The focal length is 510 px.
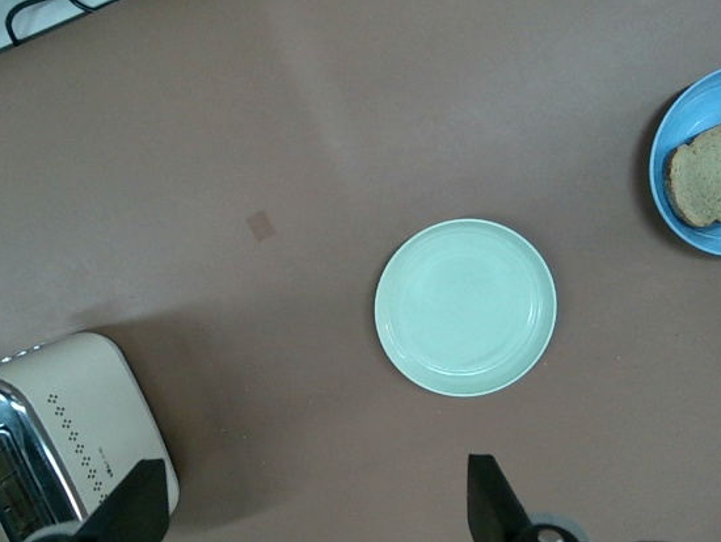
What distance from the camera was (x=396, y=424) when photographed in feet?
1.983

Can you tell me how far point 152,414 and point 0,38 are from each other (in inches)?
18.14

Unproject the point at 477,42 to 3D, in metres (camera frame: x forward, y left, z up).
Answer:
(0.546, -0.126, 0.244)

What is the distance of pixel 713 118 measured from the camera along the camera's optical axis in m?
0.544

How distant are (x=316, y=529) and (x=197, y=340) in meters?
0.278

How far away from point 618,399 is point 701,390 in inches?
3.75

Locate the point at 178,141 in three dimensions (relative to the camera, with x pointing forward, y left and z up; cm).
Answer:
(56.9, 20.5, 14.6)

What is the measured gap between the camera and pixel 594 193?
562 mm

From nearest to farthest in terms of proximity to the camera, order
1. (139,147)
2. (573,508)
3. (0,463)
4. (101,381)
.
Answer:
(0,463)
(101,381)
(139,147)
(573,508)

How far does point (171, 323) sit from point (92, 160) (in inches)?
8.14

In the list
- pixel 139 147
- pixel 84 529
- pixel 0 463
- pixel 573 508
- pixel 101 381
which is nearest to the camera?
pixel 84 529

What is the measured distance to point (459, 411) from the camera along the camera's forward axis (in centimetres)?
59.9

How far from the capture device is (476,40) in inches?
21.47

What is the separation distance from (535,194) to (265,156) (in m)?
0.303

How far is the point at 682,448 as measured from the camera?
596 mm

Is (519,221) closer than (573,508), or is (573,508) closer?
(519,221)

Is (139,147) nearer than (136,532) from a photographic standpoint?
No

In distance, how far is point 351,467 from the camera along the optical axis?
0.614 m

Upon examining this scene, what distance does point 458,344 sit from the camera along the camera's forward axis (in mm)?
580

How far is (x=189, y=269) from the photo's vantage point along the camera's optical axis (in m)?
0.587

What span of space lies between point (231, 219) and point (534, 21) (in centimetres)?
39.3

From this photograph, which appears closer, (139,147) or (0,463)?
(0,463)

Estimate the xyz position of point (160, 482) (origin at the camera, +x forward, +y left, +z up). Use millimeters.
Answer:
(143, 57, -61)
